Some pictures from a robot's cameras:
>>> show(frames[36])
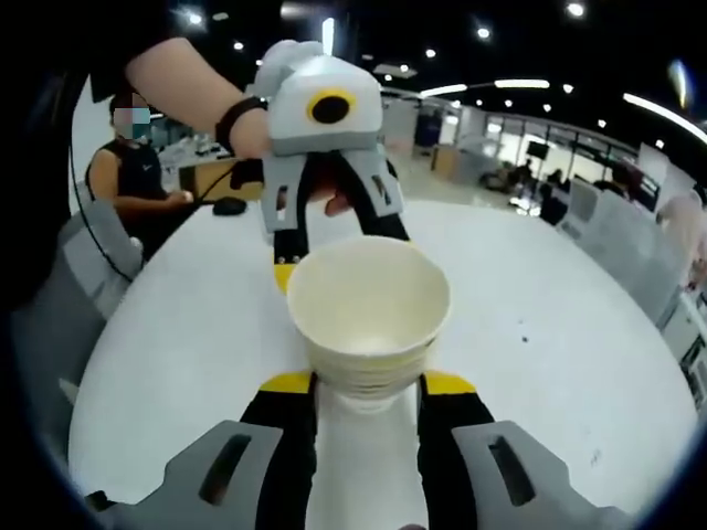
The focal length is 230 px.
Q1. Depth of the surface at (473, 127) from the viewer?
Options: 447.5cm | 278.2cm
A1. 447.5cm

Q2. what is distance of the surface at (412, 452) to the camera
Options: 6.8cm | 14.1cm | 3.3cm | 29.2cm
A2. 14.1cm

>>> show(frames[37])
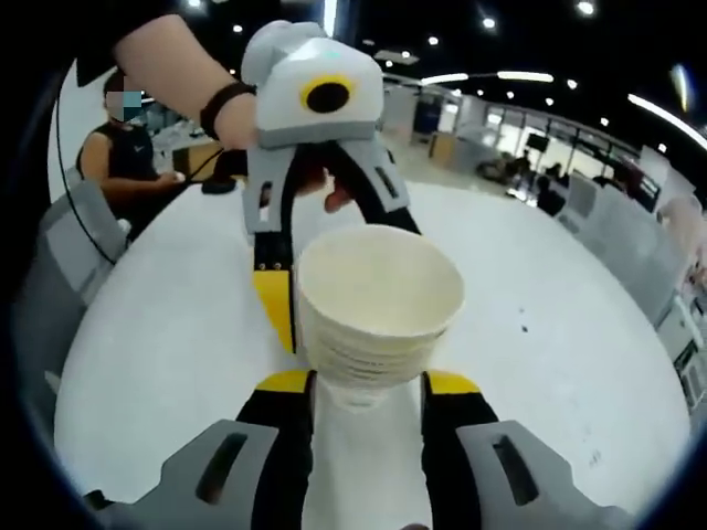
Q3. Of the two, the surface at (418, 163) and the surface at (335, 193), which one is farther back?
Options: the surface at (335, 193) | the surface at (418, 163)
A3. the surface at (418, 163)

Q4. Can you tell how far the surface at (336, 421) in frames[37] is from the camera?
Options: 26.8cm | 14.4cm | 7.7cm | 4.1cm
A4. 14.4cm

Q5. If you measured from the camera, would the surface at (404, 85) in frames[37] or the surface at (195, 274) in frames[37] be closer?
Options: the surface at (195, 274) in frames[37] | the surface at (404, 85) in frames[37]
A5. the surface at (195, 274) in frames[37]

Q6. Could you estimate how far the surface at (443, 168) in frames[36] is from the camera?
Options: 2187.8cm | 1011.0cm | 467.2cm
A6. 467.2cm

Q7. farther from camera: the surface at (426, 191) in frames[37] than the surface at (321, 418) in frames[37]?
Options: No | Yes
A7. Yes

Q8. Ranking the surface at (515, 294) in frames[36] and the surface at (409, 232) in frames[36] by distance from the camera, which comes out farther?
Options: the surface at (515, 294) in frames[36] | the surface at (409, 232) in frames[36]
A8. the surface at (409, 232) in frames[36]

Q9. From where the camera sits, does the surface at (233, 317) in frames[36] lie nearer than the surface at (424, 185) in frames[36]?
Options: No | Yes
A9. Yes

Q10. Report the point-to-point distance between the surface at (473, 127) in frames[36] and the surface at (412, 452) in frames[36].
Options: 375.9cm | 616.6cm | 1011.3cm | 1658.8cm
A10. 616.6cm

